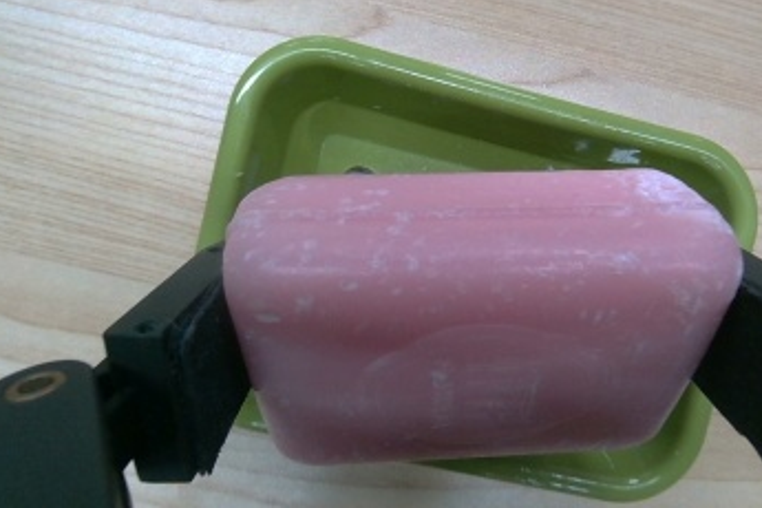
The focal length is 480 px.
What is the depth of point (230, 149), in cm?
10.5
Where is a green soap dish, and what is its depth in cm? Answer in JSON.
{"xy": [343, 107], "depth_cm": 12.7}
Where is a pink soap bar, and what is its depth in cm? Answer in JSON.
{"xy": [475, 312], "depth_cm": 6.2}
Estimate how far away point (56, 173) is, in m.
0.14
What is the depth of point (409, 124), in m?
0.13
